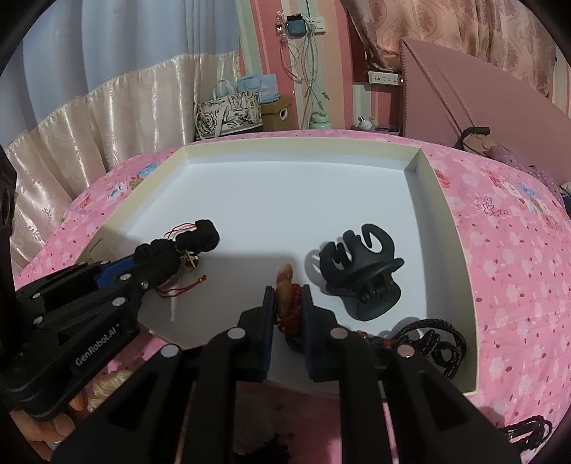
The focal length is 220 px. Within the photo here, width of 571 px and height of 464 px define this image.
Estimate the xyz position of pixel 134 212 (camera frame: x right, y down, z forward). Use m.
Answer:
(-0.185, -0.027, 0.222)

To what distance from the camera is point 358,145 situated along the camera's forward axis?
222mm

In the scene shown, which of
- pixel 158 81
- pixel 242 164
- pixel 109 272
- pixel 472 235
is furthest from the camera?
pixel 158 81

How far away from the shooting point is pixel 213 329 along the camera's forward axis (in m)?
0.127

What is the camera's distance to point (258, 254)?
6.61 inches

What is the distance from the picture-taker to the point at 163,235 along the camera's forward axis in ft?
0.657

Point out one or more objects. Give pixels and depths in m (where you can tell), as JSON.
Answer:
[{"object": "amber pendant", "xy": [283, 289], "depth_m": 0.113}, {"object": "black braided cord", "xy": [435, 342]}]

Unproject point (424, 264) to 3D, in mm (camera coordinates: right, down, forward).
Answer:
(103, 22, 138)

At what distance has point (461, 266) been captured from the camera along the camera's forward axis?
0.100 m

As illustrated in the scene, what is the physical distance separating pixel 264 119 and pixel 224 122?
0.621 feet

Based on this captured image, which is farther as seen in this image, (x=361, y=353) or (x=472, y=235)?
(x=472, y=235)

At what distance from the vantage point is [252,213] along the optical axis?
20.3cm

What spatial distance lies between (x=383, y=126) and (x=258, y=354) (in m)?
1.122

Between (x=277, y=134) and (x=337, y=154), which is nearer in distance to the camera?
(x=337, y=154)

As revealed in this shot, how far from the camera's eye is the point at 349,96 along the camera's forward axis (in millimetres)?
859

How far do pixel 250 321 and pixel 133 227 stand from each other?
8.80 inches

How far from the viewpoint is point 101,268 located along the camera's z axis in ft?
0.357

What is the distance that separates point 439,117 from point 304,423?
3.546ft
